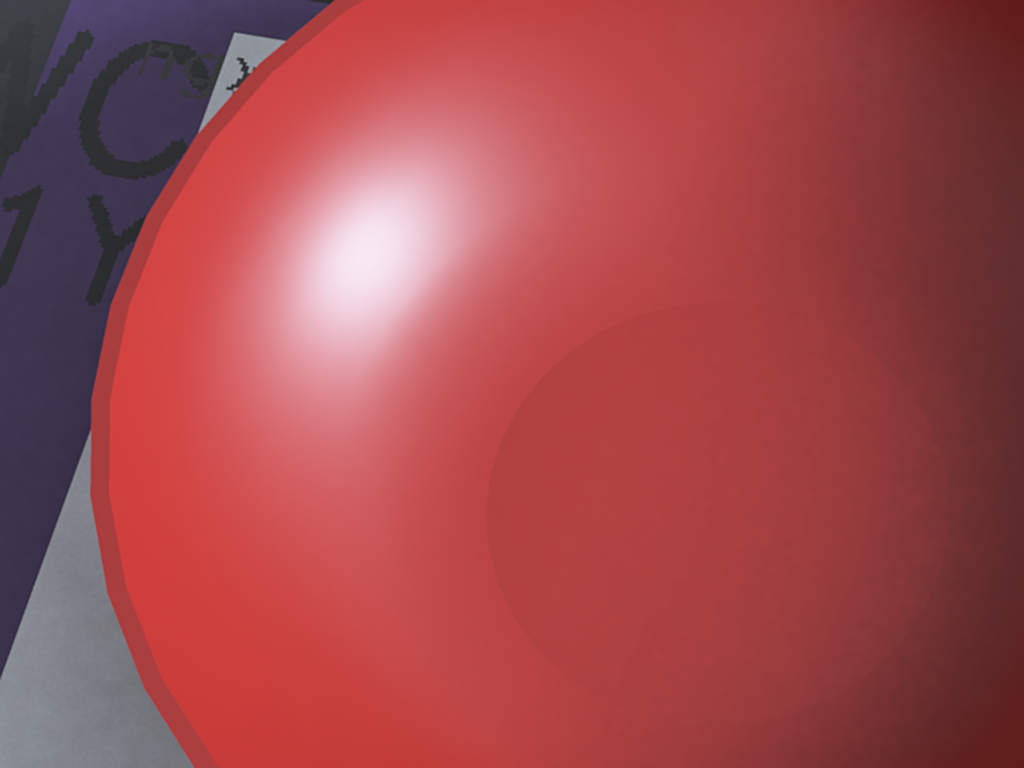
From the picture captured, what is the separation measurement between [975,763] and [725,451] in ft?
0.231

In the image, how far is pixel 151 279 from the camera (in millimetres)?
409

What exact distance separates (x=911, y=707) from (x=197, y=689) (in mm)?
115

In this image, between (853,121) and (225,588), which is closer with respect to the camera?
(225,588)

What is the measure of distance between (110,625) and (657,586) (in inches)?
3.74

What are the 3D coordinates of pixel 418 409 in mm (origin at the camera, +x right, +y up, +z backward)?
(-16, -4, -440)

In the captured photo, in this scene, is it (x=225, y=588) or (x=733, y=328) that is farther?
(x=733, y=328)

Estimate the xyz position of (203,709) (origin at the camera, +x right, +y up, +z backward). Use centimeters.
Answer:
(-4.7, -4.9, -38.1)

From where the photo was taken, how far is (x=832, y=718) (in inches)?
16.12

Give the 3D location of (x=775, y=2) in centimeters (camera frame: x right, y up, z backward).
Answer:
(4.6, 6.7, -44.0)

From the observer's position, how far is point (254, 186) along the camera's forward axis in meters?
0.426

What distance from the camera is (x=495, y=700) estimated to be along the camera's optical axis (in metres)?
0.416

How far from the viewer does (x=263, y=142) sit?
425 millimetres

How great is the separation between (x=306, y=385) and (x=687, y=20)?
93 millimetres

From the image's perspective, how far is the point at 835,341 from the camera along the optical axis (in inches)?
17.32

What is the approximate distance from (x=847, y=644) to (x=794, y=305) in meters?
0.064

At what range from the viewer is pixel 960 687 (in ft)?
1.339

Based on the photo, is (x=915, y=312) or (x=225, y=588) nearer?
(x=225, y=588)

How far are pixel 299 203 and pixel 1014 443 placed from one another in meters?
0.128

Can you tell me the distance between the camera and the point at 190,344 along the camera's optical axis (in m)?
0.417

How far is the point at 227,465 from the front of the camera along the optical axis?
0.418 meters
